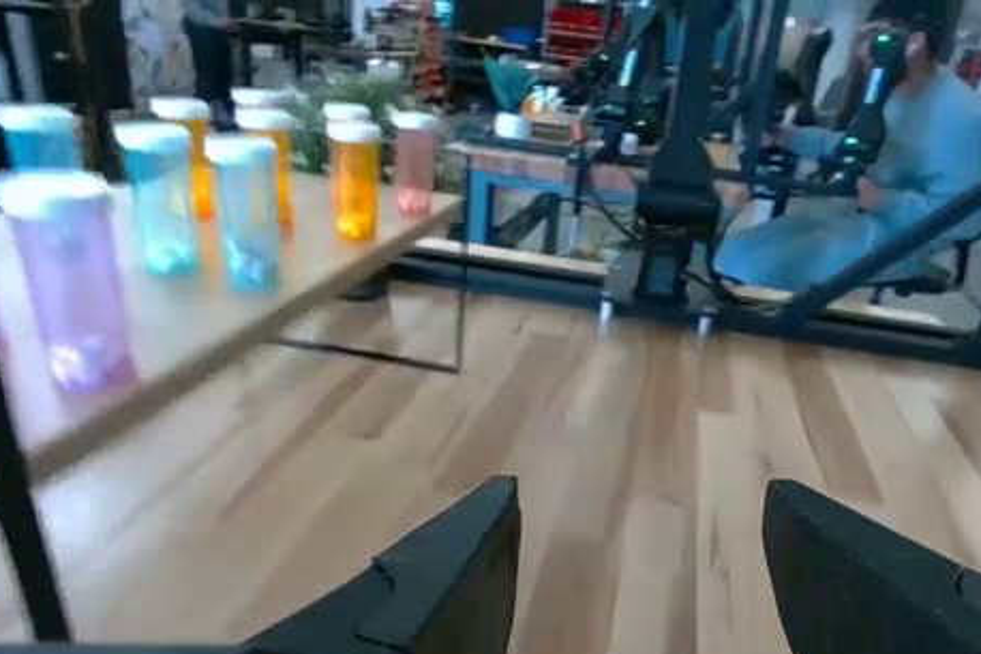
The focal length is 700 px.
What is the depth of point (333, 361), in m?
0.591
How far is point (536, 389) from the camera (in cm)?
58.9
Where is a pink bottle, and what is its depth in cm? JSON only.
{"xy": [56, 202], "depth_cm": 18.8}
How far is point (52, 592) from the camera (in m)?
0.191
